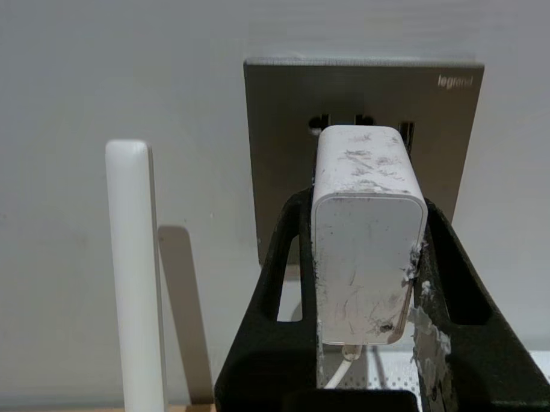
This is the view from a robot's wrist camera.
Width of the white adapter please. Answer in mm. -> I'd estimate 30 mm.
wondering how long the white adapter is
Answer in mm. -> It comes to about 70 mm.
Along the viewing direction, how far away is the socket plate (mm)? -> It's about 139 mm away.
In the actual world, the white adapter at <369, 208> is how far from the socket plate at <420, 92> (mm)? -> approx 61 mm
